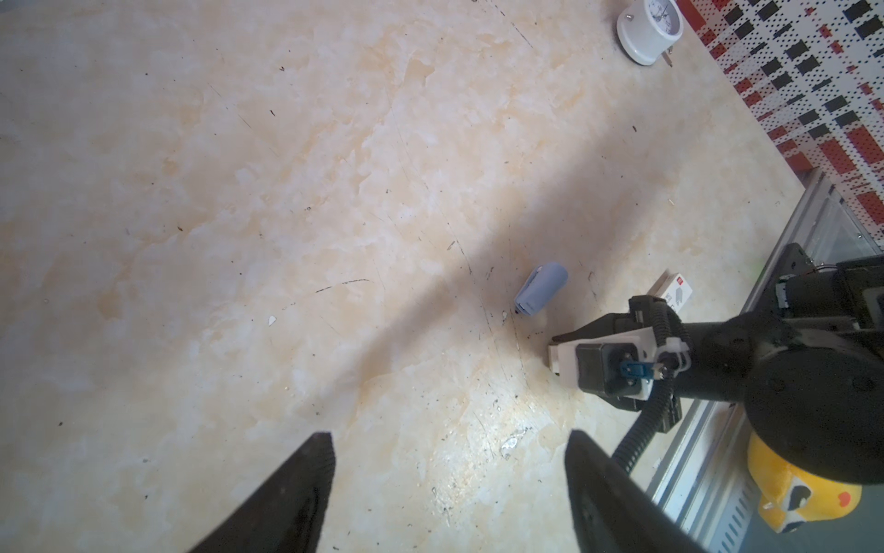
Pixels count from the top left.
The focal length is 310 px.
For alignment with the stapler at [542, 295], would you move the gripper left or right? Right
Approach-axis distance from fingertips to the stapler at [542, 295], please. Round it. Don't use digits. Twenty-one centimetres
